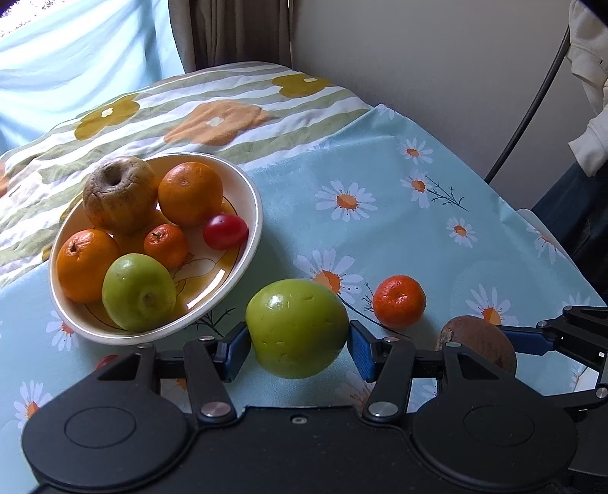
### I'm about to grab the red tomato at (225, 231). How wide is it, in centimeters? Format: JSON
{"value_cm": 3.6}

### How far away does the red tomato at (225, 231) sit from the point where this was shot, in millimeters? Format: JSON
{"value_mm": 210}

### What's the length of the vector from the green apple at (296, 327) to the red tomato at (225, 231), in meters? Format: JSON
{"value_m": 0.116}

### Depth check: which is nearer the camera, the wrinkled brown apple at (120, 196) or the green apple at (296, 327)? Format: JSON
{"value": "green apple"}

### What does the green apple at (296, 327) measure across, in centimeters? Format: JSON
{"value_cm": 4.7}

